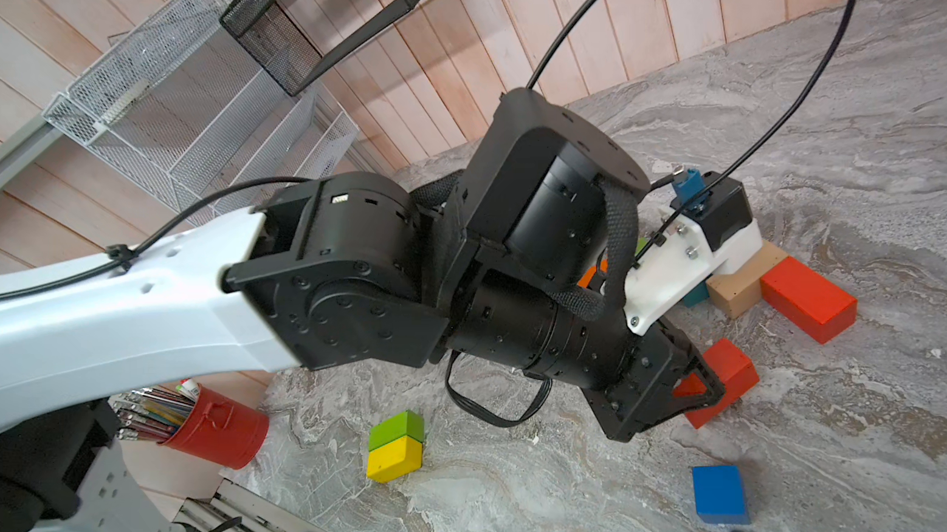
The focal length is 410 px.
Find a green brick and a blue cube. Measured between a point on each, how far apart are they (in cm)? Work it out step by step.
Green brick: at (408, 424), depth ~ 47.5 cm
Blue cube: at (719, 500), depth ~ 27.7 cm
Difference across the image ~ 26.8 cm
Depth difference = 47.5 - 27.7 = 19.8 cm
Distance = sqrt(difference across the image**2 + depth difference**2) = sqrt(26.8**2 + 19.8**2) = 33.3 cm
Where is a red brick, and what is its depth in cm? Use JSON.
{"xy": [812, 303], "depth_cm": 31.0}
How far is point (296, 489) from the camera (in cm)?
56.3
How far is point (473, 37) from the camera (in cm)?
70.1
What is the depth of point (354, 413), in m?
0.585
